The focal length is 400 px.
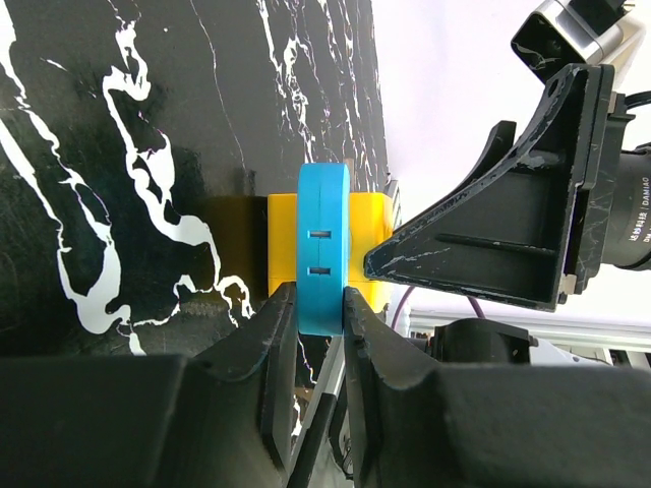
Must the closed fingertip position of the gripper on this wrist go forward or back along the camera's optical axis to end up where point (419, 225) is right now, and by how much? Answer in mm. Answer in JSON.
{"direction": "forward", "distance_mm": 29}

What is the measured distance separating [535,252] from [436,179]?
1.506ft

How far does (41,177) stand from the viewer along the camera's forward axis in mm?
98

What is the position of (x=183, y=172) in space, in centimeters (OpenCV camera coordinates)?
(-5.4, -2.9, 14.9)

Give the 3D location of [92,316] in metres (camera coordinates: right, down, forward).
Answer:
(-0.068, 0.020, 0.113)

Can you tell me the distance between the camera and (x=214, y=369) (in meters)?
0.073

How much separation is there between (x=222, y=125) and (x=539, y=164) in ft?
0.444

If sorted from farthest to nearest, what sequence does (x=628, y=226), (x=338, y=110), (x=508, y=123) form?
(x=338, y=110), (x=508, y=123), (x=628, y=226)

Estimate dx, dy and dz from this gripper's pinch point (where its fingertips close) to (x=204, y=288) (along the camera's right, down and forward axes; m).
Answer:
(-0.048, -0.003, 0.014)

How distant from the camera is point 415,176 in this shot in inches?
24.05

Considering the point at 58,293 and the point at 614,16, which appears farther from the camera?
the point at 614,16

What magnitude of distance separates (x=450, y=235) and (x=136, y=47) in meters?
0.139

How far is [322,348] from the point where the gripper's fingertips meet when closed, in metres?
0.166

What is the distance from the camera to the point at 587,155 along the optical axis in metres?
0.155

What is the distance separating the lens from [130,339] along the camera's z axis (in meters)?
0.127

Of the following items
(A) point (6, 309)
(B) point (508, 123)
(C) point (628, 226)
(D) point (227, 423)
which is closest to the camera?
(D) point (227, 423)

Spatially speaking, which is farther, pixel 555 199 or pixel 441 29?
pixel 441 29

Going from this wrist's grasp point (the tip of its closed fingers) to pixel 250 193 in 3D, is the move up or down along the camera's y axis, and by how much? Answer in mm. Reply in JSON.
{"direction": "up", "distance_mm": 46}

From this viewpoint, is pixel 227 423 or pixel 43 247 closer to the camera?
pixel 227 423

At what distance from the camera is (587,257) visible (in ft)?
0.557

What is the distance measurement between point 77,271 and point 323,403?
0.847 ft

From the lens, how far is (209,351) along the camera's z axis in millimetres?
87

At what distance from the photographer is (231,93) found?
17.8 centimetres

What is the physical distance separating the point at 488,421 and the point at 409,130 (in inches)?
22.36

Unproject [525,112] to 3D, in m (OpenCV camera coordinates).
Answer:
(0.256, -0.175, 0.508)

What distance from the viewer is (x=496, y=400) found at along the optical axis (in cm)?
3.2

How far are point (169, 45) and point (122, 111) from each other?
0.118ft
